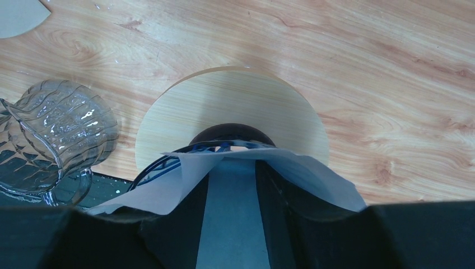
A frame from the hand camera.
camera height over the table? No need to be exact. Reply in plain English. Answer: The camera is 11 in above the table.
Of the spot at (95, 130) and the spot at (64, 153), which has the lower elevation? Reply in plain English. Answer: Of the spot at (95, 130) and the spot at (64, 153), the spot at (95, 130) is lower.
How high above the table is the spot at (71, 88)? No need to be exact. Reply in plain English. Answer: The spot at (71, 88) is 1 in above the table.
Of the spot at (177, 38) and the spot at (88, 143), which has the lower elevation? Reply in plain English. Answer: The one that's lower is the spot at (177, 38).
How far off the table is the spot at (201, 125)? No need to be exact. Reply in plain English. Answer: The spot at (201, 125) is 6 in above the table.
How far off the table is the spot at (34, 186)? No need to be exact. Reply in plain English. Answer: Measured up from the table, the spot at (34, 186) is at 3 in.
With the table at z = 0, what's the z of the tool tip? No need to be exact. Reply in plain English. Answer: The fingertips are 6 in off the table.
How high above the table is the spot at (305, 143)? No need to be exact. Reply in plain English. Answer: The spot at (305, 143) is 6 in above the table.
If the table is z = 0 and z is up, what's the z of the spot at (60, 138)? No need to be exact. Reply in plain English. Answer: Measured up from the table, the spot at (60, 138) is at 3 in.
